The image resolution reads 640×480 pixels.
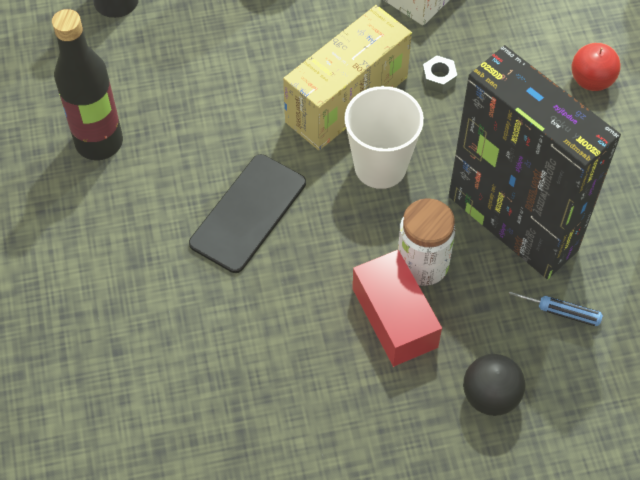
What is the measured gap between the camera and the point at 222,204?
1.513m

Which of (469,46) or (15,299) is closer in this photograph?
(15,299)

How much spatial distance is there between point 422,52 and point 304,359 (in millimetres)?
457

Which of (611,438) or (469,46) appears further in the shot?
(469,46)

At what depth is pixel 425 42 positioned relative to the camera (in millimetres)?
1643

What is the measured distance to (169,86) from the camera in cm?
160.9

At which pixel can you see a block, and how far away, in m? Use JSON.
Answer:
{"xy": [396, 308], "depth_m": 1.397}

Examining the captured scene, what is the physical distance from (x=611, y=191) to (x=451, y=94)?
9.26 inches

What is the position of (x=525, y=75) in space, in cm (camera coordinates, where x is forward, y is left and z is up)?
(131.3, -21.3, 17.0)

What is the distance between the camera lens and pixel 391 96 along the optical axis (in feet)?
4.883

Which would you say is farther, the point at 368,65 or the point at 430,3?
the point at 430,3

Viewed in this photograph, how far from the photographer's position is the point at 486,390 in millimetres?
1340

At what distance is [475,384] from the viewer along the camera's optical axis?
1.348 meters

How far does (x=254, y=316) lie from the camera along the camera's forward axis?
144.9 centimetres

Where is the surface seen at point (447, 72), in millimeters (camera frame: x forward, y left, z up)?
(1610, -162, 213)

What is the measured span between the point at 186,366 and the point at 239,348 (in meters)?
0.063

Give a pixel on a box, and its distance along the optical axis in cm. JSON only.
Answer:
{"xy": [345, 75], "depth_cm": 150.2}

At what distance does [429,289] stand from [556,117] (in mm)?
279

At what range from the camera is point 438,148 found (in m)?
1.562
